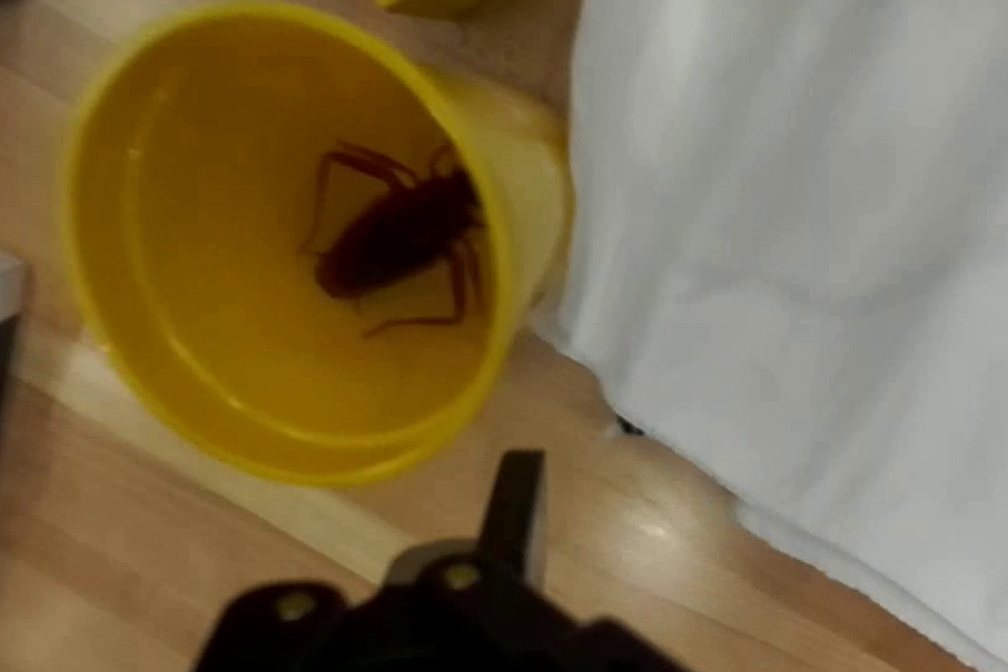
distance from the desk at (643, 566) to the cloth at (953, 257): 145mm
